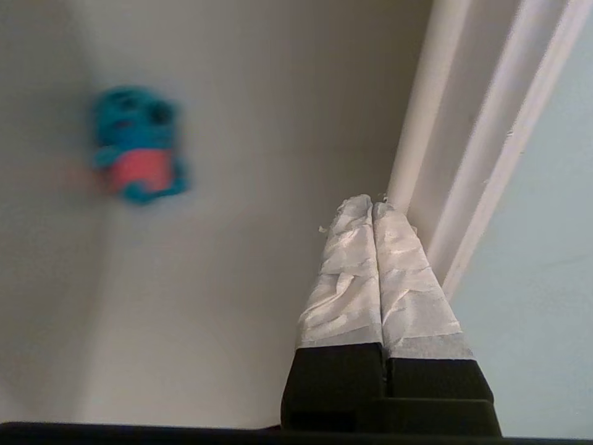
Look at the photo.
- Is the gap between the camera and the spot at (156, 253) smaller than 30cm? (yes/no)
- No
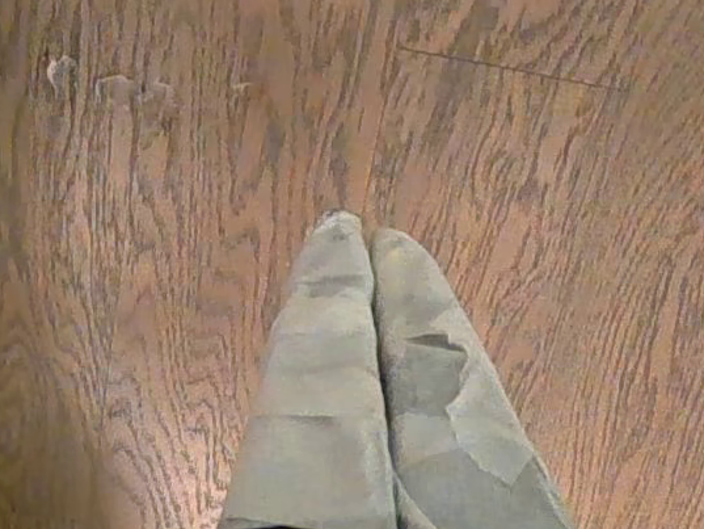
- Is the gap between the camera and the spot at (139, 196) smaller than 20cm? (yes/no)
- No
